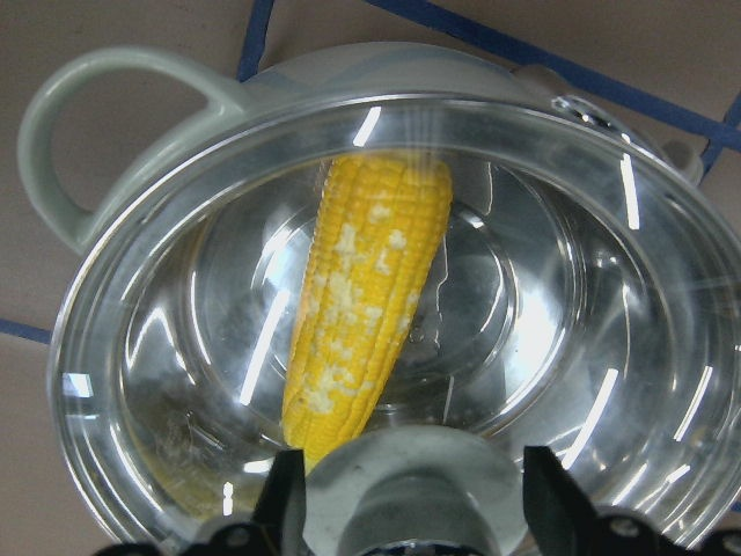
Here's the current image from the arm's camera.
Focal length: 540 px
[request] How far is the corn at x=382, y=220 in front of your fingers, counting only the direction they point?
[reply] 4.3 cm.
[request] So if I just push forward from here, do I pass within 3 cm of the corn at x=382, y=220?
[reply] No.
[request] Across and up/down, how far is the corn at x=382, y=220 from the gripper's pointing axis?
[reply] Left by 0.9 cm / up by 7.6 cm.
